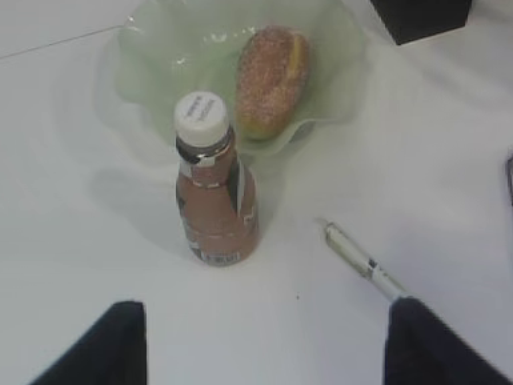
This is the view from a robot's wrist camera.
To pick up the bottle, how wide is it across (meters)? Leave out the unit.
0.051
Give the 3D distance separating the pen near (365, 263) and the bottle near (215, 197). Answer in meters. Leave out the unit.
0.139
